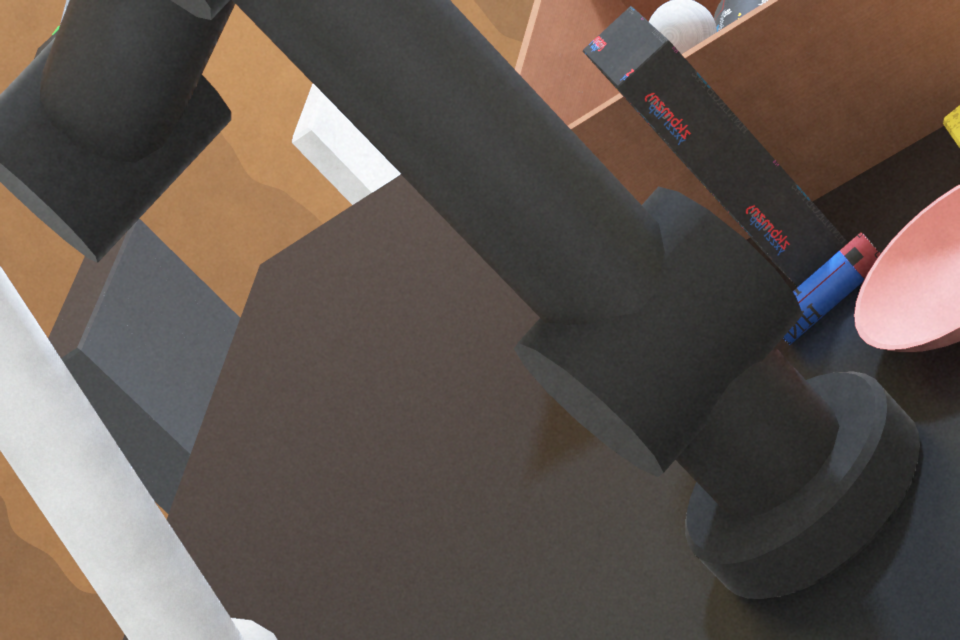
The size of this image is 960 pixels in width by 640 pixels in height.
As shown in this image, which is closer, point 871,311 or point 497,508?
point 871,311

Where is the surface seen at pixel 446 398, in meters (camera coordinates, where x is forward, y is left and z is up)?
(1.875, 0.021, -0.050)

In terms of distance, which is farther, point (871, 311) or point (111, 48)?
point (871, 311)

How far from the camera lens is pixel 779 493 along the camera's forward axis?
1.424 m

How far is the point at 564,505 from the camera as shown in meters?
1.661

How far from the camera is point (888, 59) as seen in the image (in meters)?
1.651

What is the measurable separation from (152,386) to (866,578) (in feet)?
6.569

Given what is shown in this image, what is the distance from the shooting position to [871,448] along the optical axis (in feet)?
4.633

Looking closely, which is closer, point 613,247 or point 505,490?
point 613,247

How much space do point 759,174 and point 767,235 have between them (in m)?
0.036

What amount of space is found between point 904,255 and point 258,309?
2.557 feet

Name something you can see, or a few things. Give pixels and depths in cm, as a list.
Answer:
- box (715, 145): 158.7 cm

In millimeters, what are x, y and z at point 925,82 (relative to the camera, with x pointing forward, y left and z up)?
(1656, -251, 134)

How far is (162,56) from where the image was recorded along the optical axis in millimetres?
1393

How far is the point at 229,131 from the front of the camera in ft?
13.604

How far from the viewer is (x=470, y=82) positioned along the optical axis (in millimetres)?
1332

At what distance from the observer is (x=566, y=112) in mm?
1861

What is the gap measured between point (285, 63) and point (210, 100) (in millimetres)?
2667
